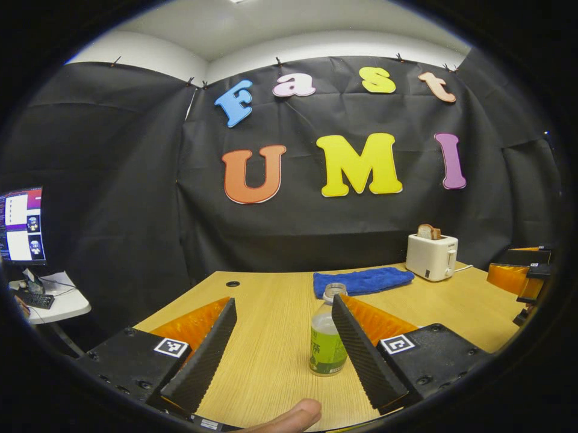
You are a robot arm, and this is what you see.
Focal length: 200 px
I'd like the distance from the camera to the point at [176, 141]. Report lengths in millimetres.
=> 744 millimetres
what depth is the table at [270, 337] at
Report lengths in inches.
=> 12.4 inches
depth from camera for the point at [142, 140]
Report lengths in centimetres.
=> 58.3 centimetres
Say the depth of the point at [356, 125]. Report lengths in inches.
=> 26.7 inches
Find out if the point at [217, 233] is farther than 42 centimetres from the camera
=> yes
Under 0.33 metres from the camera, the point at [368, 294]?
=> no
